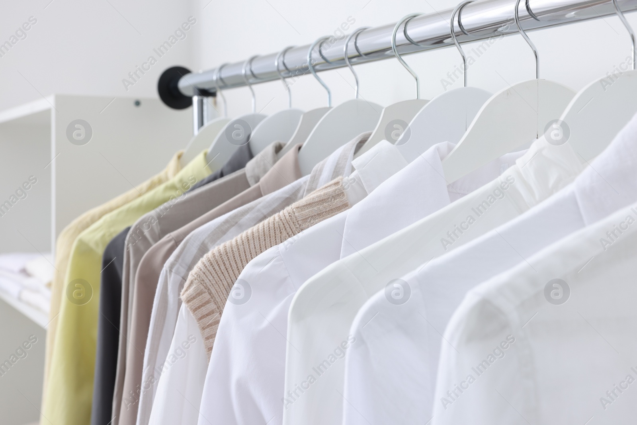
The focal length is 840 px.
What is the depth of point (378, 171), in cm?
72.6
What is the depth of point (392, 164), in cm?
73.2
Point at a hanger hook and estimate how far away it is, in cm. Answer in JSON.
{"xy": [398, 55], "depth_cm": 85.3}
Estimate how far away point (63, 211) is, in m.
1.316
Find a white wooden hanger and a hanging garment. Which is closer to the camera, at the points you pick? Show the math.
White wooden hanger: at (397, 109), depth ≈ 83.9 cm
Hanging garment: at (71, 237), depth ≈ 103.3 cm
Comparison: 83.9 < 103.3
Closer to the camera: white wooden hanger
